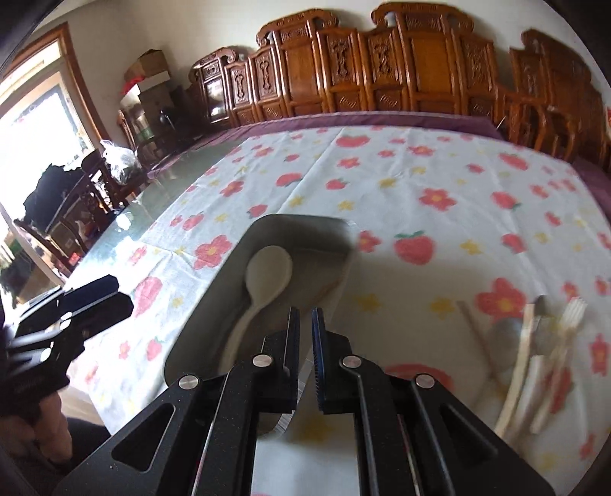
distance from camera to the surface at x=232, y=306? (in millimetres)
244mm or so.
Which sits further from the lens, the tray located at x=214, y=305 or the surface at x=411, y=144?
the surface at x=411, y=144
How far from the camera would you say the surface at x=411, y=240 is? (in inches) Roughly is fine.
Looks like 10in.
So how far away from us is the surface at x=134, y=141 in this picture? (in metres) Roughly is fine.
Its depth is about 1.31m.
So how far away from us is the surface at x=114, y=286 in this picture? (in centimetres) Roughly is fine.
Roughly 15cm.
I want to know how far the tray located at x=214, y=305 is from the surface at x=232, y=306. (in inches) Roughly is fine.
approx 1in
